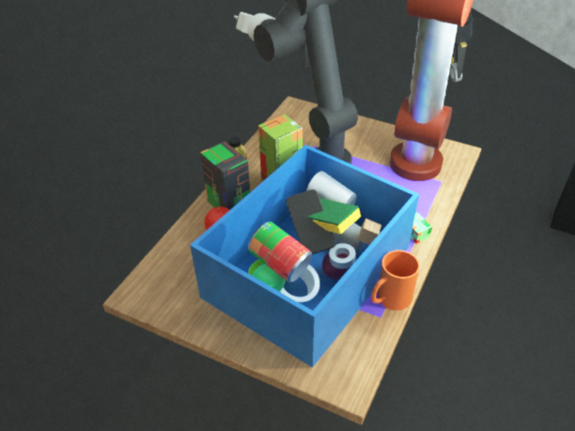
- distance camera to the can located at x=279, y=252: 1.1 m.
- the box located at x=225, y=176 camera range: 1.4 m.
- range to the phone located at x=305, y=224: 1.3 m.
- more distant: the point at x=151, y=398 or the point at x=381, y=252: The point at x=151, y=398.
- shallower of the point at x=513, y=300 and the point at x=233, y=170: The point at x=233, y=170.
